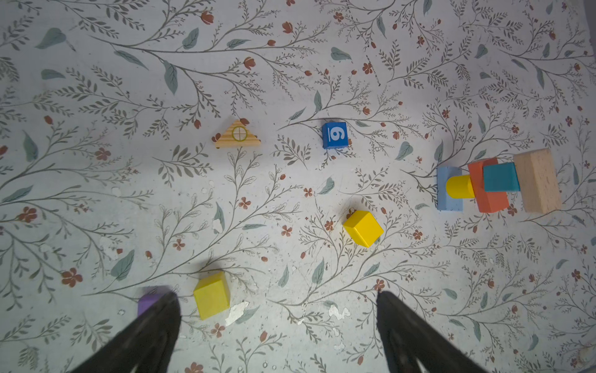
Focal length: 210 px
Counting pixel columns from the left edge, does the tan triangle sit in a lower-numbered column than the plain tan block located at (528, 162)?
(a) yes (b) no

a

Going by the picture, should the plain tan block located at (528, 162) be shifted right or left to make it more off-centre?
(a) right (b) left

a

Suppose the picture is rotated 180 degrees. Which side of the gripper would the tan triangle then be on, right or left?
(a) left (b) right

b

